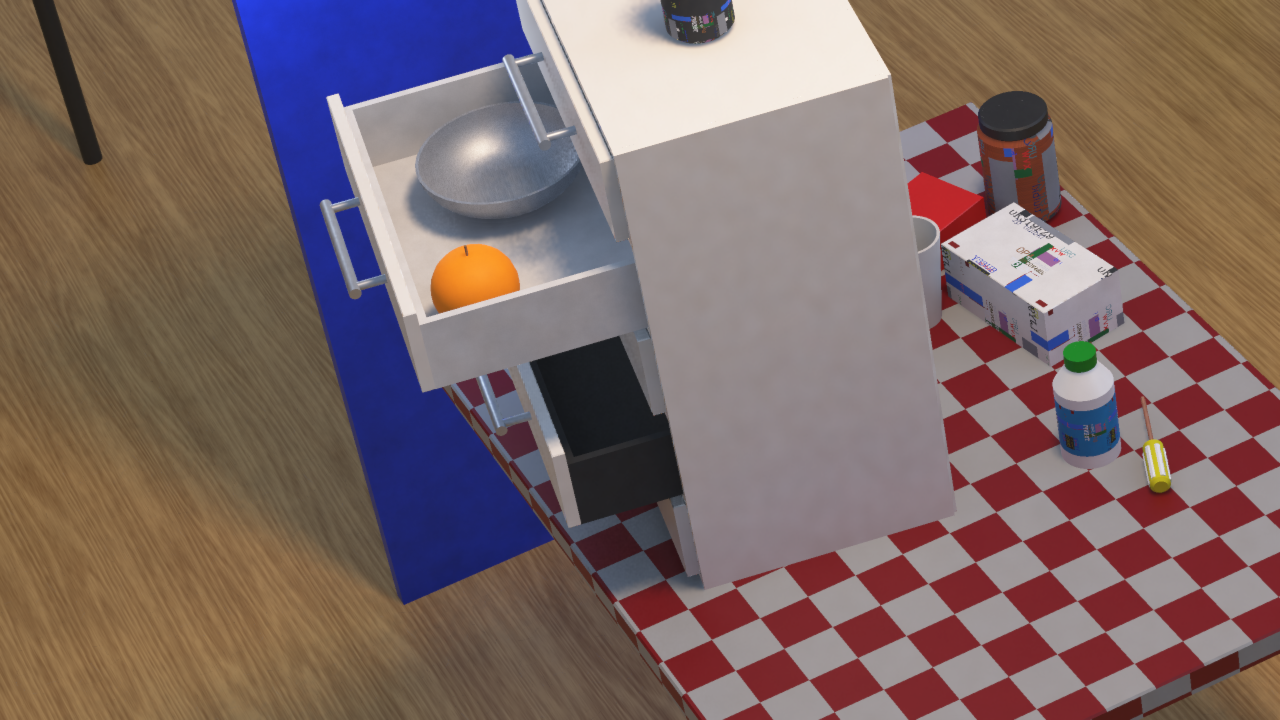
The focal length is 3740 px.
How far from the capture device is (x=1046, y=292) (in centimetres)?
357.0

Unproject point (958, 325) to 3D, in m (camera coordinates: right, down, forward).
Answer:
(0.312, -0.034, 3.662)

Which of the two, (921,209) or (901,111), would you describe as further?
(901,111)

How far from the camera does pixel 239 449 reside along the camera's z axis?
4733mm

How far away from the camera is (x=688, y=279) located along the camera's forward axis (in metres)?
3.213

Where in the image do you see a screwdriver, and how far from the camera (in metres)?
[1155,459], 3.428 metres

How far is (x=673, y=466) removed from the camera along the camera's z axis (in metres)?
3.347

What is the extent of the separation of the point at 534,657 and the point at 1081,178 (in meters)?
1.062

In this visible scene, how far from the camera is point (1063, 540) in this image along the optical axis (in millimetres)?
3392

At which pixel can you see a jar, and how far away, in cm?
(1018,154), 370.2 cm

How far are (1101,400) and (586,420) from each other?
0.475 m

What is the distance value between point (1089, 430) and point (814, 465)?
26.6cm

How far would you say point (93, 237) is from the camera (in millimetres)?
5156

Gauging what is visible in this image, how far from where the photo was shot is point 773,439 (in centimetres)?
333.8

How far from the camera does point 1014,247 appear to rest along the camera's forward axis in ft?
11.921

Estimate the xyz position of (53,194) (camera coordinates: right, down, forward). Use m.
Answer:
(-0.825, -0.233, 5.256)

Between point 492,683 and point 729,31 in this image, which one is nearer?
point 729,31

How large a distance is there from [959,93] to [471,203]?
1.833 meters

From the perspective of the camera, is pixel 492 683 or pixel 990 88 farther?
pixel 990 88
